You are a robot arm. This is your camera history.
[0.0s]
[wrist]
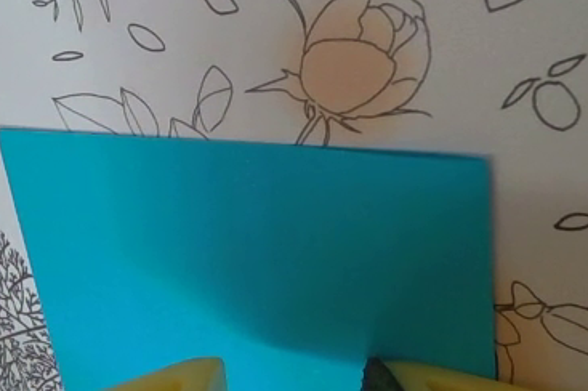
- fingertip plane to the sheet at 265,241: 10 millimetres
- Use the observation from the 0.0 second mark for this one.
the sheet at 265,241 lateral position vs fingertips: left: 7 millimetres
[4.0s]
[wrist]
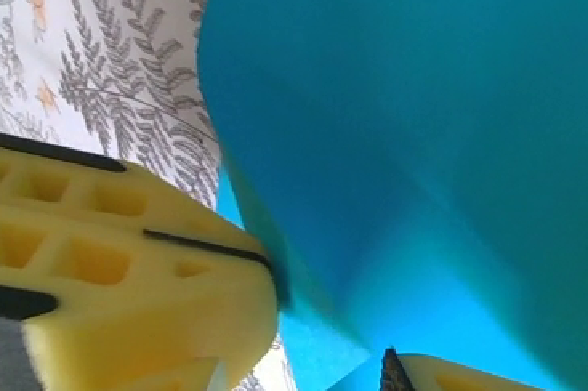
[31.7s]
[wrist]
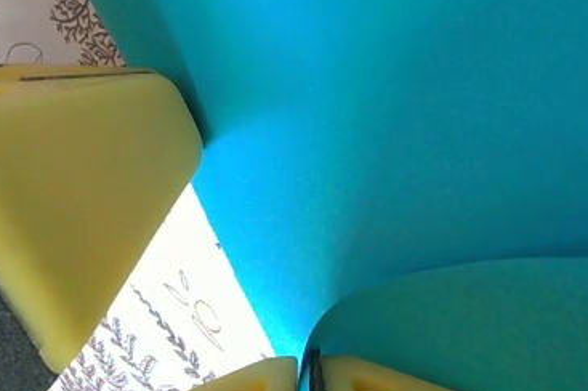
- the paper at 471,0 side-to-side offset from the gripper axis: right: 15 millimetres
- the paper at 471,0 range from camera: 61 millimetres
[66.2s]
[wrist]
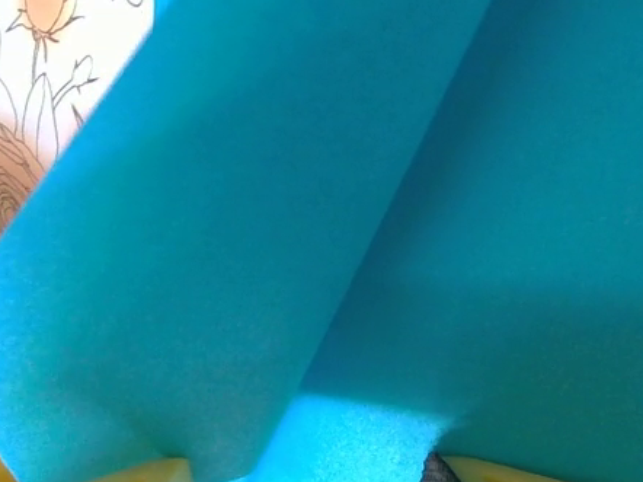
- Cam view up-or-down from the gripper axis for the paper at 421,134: up
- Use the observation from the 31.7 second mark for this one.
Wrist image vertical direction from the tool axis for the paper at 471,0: up
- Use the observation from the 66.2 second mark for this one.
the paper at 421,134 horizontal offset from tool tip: right: 12 millimetres
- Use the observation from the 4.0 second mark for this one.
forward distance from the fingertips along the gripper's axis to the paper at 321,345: 31 millimetres
